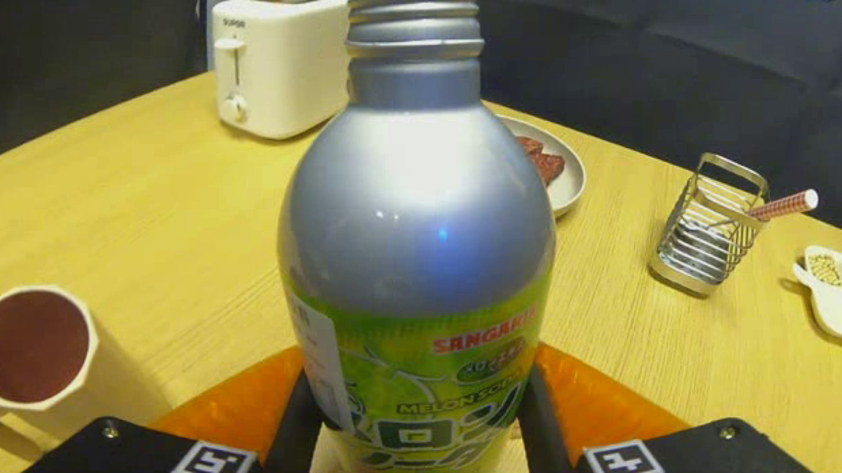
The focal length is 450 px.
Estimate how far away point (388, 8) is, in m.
0.080
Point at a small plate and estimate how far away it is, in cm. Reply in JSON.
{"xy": [571, 176], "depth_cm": 41.6}
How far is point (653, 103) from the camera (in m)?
0.612
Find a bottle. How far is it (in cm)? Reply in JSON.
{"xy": [416, 237], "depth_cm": 7.6}
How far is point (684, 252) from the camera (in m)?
0.314
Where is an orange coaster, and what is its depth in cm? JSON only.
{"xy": [238, 407], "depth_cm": 9.4}
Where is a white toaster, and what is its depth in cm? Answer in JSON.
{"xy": [279, 60], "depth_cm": 41.9}
